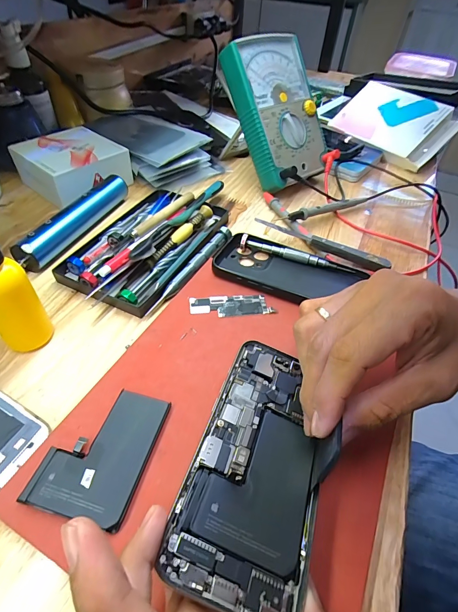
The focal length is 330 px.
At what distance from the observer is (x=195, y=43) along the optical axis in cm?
74.4

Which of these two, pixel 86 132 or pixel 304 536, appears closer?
pixel 304 536

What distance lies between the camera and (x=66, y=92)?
18.99 inches

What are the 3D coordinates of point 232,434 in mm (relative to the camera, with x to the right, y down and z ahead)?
(2, 74, 193)

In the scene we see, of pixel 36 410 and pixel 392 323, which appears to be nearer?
pixel 392 323

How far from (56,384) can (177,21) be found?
802mm

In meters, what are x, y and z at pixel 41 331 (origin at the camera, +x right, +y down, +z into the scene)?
(-0.143, 0.020, 0.254)

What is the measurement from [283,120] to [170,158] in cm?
14.6

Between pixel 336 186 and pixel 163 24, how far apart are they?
0.53 meters

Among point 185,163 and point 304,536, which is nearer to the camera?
point 304,536

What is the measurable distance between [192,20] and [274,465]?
35.33 inches

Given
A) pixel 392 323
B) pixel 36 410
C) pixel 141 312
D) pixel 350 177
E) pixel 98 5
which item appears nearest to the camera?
pixel 392 323

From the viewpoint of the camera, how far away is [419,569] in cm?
29.5

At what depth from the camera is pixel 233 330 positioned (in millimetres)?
275

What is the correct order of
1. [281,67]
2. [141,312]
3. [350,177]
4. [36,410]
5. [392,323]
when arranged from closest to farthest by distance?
[392,323], [36,410], [141,312], [281,67], [350,177]

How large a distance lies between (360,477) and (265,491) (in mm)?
63

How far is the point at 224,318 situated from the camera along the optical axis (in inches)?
11.13

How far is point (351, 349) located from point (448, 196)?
2177 millimetres

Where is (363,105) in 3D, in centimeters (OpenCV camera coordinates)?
(22.4, -33.3, 55.7)

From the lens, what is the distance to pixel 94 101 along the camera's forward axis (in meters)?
0.51

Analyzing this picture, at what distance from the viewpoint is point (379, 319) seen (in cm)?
16.1

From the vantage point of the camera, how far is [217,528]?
0.16 meters

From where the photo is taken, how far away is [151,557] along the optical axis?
0.451ft
